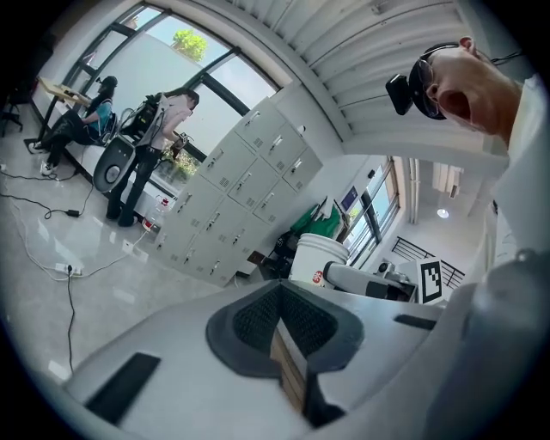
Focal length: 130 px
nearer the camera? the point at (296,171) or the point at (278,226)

The point at (296,171)

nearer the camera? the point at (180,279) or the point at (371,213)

The point at (180,279)

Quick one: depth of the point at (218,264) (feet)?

4.3 ft

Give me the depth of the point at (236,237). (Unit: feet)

4.2 ft

